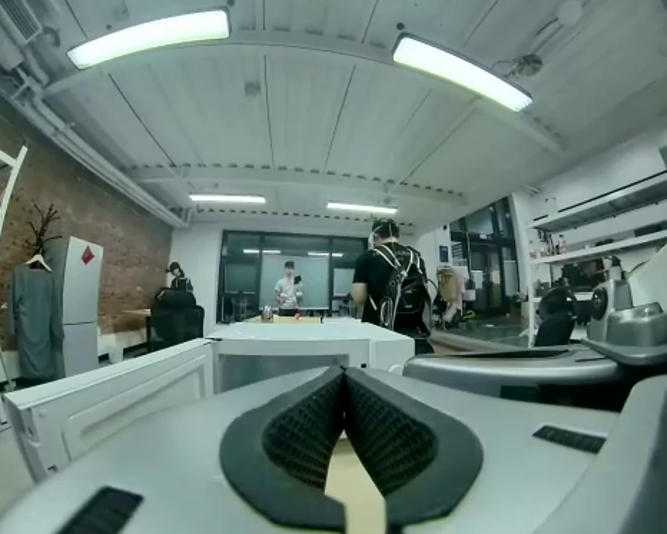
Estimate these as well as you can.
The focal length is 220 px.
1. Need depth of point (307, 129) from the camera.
I'd say 84.7 in.
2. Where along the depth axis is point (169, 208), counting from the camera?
160.3 in or so.
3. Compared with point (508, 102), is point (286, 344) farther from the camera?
nope
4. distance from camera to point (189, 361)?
Somewhere near 12.2 in.
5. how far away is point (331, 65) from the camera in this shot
Around 53.4 in.
